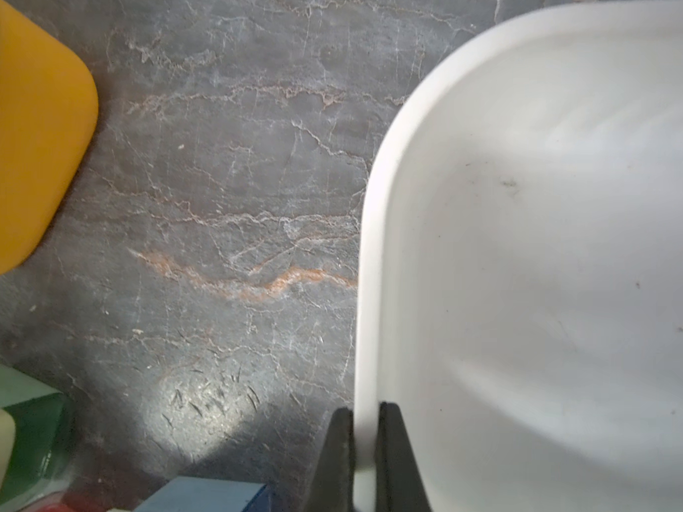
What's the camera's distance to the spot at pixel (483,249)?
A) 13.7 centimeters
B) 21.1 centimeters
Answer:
A) 13.7 centimeters
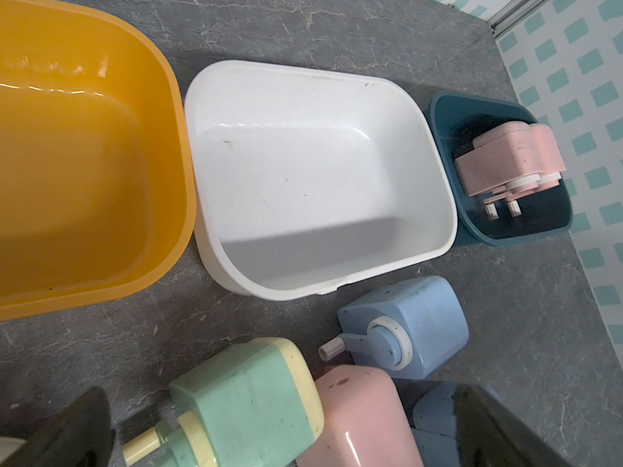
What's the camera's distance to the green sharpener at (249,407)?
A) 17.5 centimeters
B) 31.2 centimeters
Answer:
A) 17.5 centimeters
